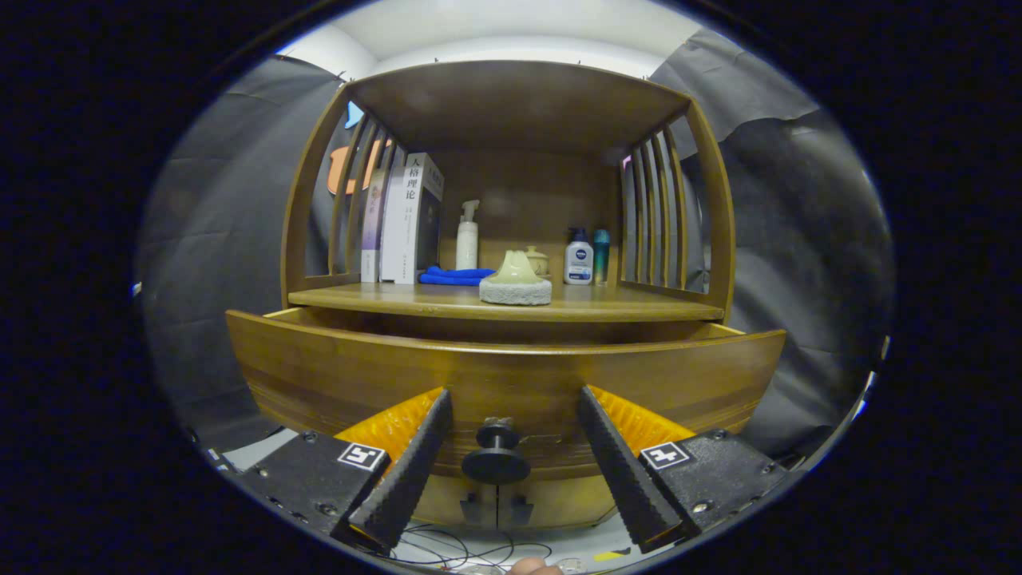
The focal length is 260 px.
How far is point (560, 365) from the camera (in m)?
0.14
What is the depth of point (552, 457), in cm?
14.2
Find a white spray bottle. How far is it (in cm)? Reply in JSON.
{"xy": [466, 250], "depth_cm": 50.8}
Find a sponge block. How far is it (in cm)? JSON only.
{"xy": [512, 294], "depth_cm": 23.3}
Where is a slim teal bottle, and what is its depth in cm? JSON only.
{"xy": [601, 238], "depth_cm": 52.4}
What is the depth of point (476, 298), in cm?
27.5
